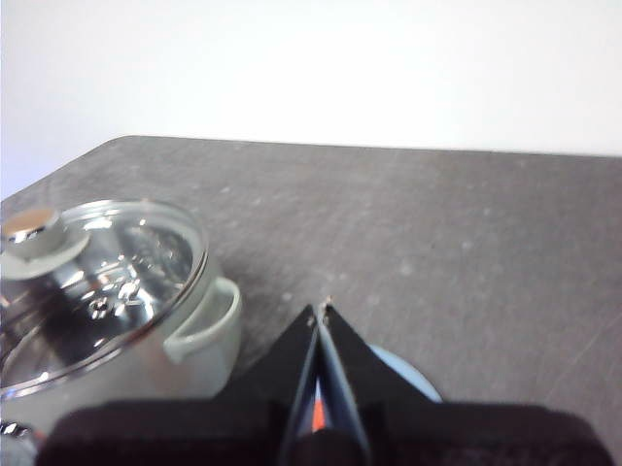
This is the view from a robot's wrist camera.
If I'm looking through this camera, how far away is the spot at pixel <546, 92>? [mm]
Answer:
Its depth is about 661 mm.
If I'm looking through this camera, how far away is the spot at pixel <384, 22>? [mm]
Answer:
Its depth is about 694 mm.
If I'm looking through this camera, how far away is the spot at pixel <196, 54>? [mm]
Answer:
Its depth is about 852 mm.
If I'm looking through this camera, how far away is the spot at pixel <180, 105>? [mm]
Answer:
Its depth is about 935 mm.
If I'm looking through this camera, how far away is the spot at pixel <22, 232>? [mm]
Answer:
Its depth is about 322 mm.
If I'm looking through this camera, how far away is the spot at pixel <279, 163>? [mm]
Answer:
Its depth is about 808 mm.
